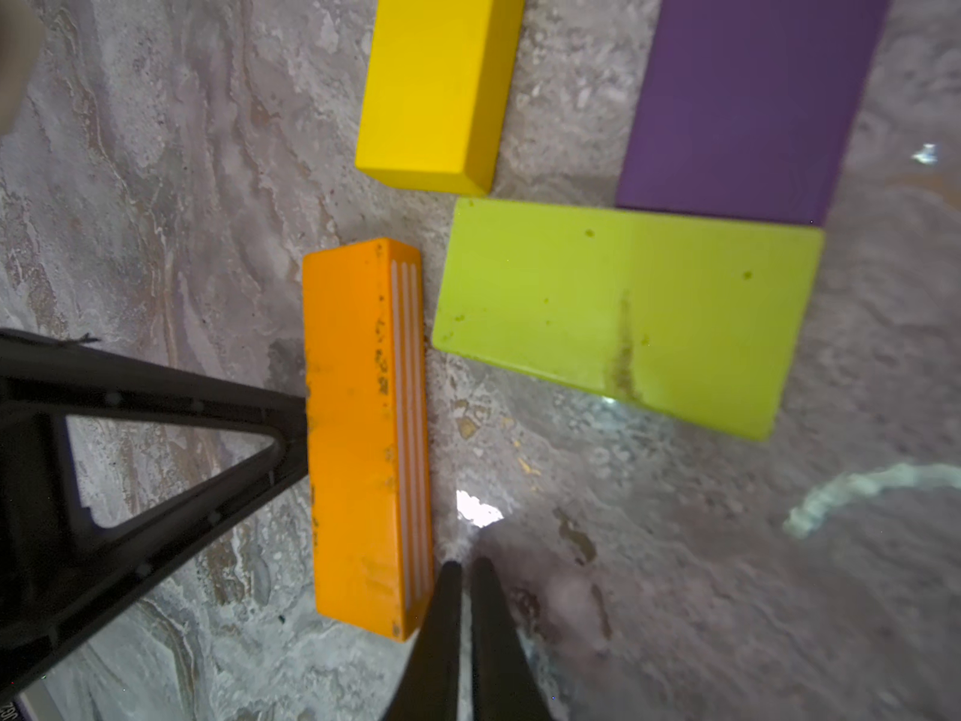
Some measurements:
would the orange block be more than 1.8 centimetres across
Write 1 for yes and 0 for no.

1

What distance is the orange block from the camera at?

10 centimetres

